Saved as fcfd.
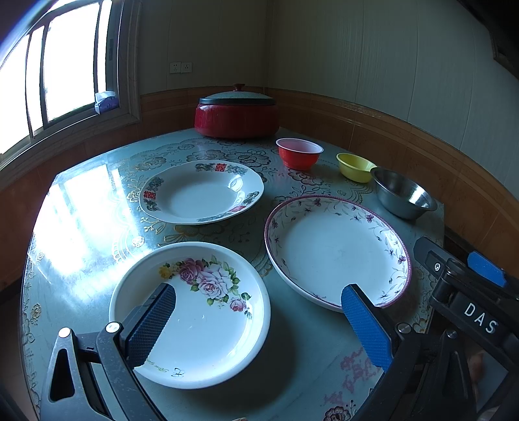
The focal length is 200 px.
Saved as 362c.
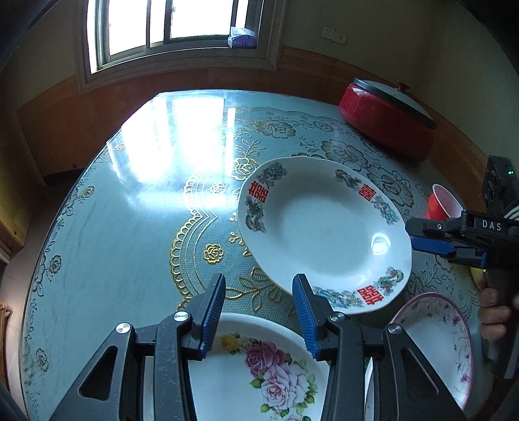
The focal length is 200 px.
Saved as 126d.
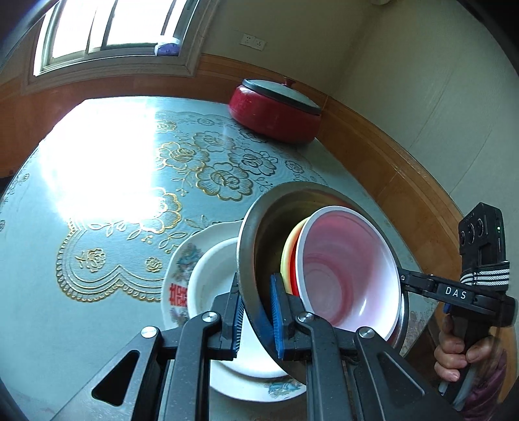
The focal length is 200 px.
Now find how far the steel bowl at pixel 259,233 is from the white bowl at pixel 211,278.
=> 86mm
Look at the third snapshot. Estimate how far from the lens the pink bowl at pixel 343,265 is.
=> 178mm
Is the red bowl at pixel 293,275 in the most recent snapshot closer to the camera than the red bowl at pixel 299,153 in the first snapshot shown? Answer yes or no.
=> yes
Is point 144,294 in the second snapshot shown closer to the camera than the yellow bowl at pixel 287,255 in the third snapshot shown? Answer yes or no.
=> no
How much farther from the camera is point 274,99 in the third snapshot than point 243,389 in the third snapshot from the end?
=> 353mm
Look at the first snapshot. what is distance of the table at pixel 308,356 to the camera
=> 154mm
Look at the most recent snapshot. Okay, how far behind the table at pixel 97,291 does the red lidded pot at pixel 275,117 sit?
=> 362mm
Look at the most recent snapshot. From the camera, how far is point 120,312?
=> 150mm
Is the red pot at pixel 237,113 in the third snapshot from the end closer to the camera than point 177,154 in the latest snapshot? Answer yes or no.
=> no
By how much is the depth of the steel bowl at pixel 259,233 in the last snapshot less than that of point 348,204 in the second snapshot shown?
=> 109mm
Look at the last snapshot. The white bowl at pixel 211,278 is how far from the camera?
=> 188mm
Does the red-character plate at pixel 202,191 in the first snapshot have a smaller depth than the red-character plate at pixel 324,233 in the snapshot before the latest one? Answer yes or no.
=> no
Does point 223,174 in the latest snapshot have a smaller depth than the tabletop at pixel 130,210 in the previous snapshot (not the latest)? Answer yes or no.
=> no
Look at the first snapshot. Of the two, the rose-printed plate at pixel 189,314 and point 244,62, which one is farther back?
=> point 244,62
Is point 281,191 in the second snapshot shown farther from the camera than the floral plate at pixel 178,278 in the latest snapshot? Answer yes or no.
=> yes
